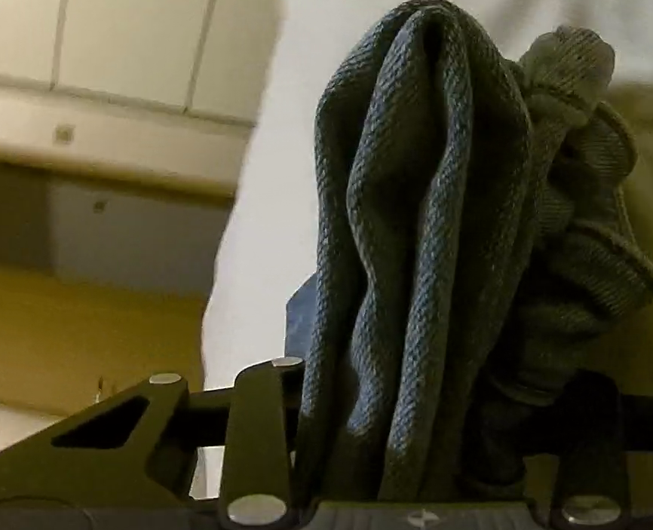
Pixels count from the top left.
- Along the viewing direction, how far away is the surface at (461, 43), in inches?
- Around 3.1 inches.
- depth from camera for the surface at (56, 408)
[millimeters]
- Close to 2308 millimeters.
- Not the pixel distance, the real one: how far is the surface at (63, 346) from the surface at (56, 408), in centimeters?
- The distance is about 36.7 centimeters.
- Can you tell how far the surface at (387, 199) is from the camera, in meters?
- Roughly 0.086 meters from the viewpoint.
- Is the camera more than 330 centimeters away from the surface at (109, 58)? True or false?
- false
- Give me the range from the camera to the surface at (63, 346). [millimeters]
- Roughly 2578 millimeters.
